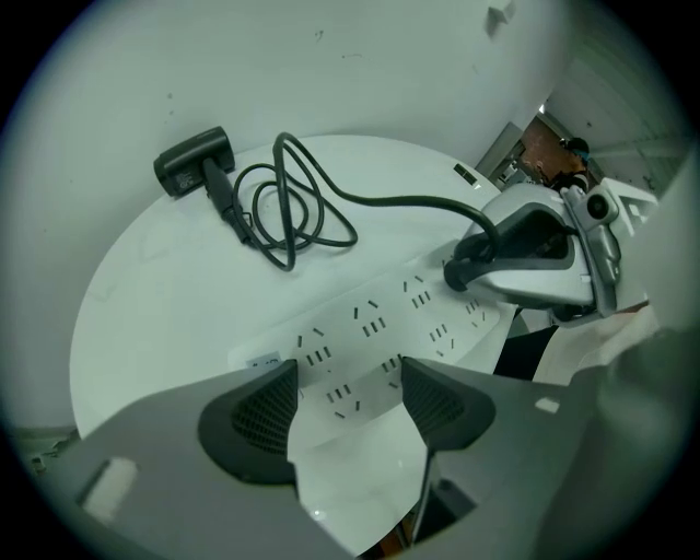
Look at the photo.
Along the camera's viewing axis, the point at (260, 351) is 0.097 m out.
From the lens, the point at (364, 153) is about 0.303 m away.
From the point at (410, 245) to the point at (400, 190) it is 0.127 m.
Of the two, the point at (410, 245) and the point at (415, 348), the one nearest the camera is the point at (415, 348).
